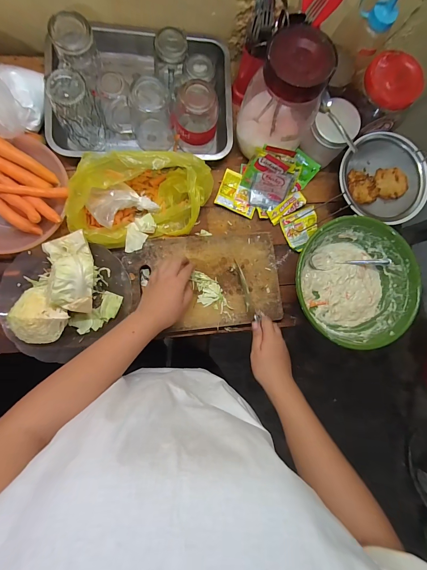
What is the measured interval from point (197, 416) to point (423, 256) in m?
1.442

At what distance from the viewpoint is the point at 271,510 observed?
19.8 centimetres

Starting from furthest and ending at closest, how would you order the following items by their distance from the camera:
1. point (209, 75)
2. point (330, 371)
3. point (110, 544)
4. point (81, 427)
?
1. point (330, 371)
2. point (209, 75)
3. point (81, 427)
4. point (110, 544)

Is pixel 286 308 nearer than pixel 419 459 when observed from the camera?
Yes

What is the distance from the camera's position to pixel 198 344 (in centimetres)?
126.8

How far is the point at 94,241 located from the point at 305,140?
439 mm

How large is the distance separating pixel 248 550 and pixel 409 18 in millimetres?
862

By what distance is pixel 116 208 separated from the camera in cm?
52.1

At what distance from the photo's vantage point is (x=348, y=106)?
0.506 metres

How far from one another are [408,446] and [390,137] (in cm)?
141.8

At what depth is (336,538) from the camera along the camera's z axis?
198 millimetres

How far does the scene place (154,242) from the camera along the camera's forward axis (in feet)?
1.772

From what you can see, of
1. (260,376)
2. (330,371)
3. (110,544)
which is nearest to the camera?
(110,544)

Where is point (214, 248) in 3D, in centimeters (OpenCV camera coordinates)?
(0.1, -7.1, 55.5)

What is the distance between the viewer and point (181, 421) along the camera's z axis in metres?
0.301

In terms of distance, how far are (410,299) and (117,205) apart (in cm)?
57.7

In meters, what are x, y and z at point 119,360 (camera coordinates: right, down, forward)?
(-0.125, 0.101, 0.376)

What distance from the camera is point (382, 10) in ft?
1.491

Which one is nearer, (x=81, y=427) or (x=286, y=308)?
(x=81, y=427)

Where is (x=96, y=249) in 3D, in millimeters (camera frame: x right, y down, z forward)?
(-216, -65, 520)

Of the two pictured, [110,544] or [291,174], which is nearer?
[110,544]

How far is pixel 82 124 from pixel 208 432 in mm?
516

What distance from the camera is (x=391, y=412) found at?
4.482 ft
